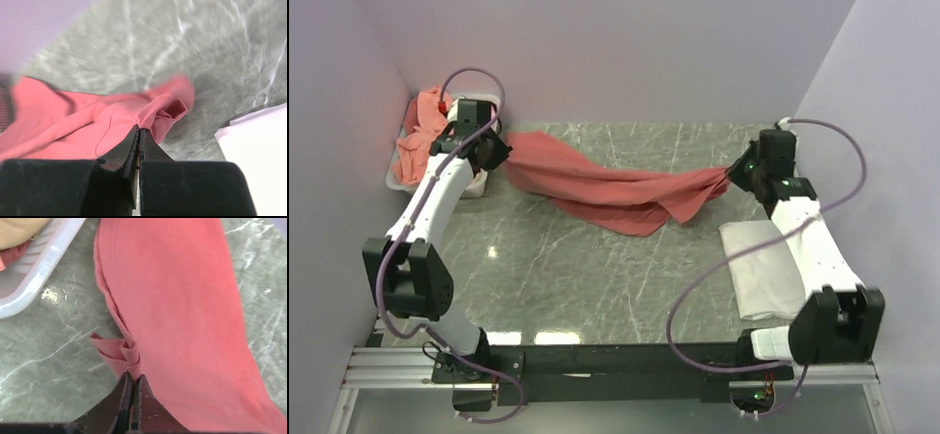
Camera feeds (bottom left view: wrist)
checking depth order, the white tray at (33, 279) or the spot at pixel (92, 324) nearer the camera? It looks like the white tray at (33, 279) is nearer.
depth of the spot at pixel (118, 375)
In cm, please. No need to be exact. The camera is 34 cm from the spot at pixel (118, 375).
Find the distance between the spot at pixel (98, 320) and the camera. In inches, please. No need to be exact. The camera is 13 in from the spot at pixel (98, 320).
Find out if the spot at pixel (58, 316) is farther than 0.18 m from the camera yes
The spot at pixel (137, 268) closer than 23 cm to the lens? no
